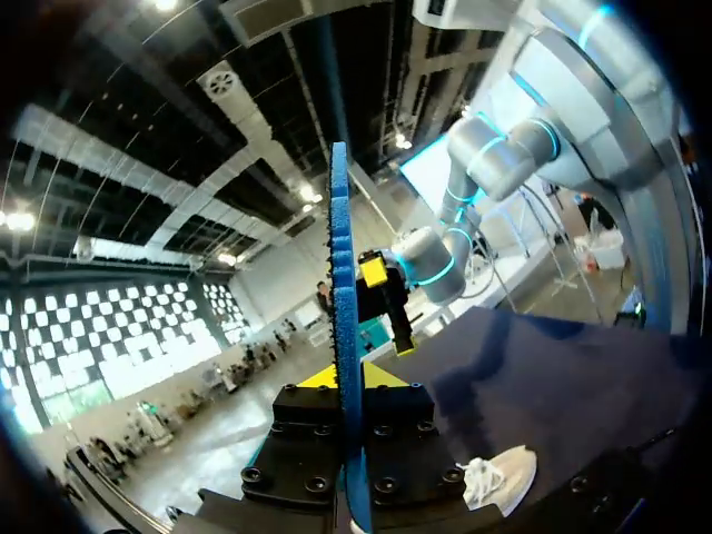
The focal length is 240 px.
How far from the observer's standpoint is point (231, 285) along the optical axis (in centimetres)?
913.1

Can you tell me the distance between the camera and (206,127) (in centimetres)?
415.7

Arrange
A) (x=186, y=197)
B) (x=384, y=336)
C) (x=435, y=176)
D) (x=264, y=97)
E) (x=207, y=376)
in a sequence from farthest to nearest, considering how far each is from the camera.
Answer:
(x=207, y=376)
(x=186, y=197)
(x=264, y=97)
(x=435, y=176)
(x=384, y=336)

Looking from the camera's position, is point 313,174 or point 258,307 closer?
point 313,174

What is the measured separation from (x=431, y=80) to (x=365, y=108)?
233.3cm

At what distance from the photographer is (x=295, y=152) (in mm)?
6532

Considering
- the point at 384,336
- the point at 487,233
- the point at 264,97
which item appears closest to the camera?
the point at 384,336

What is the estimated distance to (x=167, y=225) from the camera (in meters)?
5.368

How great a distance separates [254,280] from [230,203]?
3.523 metres

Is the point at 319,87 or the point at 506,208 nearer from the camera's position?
the point at 506,208

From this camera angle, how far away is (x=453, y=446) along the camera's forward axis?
0.359 m

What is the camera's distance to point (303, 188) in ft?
25.574

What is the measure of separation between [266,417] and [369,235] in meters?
6.718

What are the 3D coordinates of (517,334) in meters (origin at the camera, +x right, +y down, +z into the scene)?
(0.497, 0.187, 0.569)

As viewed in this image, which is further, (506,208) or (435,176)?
(506,208)

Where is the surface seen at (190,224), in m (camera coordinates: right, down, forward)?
(-5.350, -1.590, 6.273)

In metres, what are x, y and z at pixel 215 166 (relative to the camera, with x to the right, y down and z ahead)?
(-3.759, -2.885, 5.115)

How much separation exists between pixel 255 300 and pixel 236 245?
2.383 m

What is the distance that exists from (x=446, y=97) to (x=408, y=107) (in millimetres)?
1340

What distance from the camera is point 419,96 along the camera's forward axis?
558.9cm

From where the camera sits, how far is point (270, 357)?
8032mm

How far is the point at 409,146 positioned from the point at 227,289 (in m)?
9.493

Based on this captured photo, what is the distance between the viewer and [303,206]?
875.5cm
